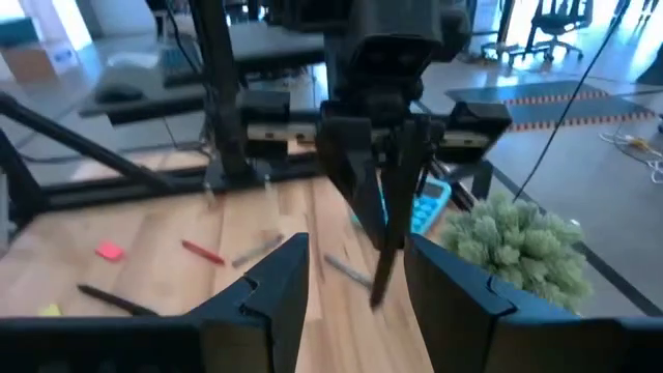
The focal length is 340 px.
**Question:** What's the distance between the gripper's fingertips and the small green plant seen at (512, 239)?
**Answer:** 25.2 centimeters

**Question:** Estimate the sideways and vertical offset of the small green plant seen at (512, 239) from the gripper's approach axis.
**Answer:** 15.5 centimeters right, 9.5 centimeters down

